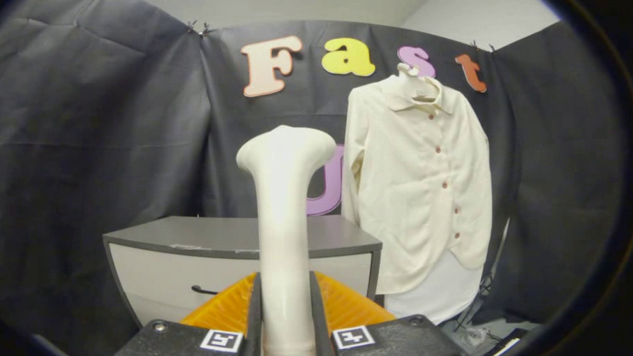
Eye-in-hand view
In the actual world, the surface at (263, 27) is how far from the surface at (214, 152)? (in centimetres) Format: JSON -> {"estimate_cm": 75.5}
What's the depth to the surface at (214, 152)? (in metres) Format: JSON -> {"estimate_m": 0.783}
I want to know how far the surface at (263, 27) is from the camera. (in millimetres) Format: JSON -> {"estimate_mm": 864}
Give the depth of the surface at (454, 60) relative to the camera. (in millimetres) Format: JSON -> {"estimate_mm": 940}
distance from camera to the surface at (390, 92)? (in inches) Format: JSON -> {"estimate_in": 21.4}
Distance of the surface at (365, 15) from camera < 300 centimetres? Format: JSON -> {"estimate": true}
